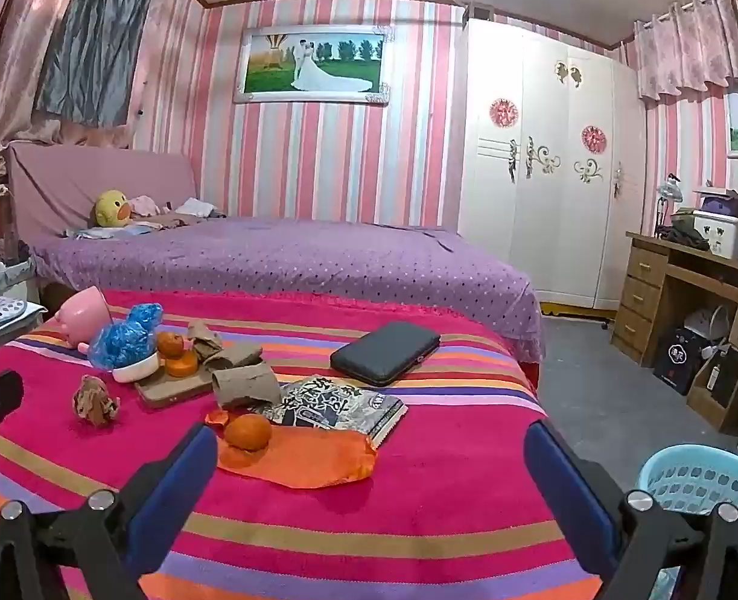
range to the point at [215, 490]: 0.22 m.
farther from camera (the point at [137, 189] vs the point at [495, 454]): The point at [137, 189].
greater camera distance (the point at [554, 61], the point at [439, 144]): The point at [439, 144].
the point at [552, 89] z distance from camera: 2.18 m.
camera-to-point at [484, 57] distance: 2.14 m.
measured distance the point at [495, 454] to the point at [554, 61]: 2.94 m.
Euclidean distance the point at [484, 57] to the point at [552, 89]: 0.55 m.
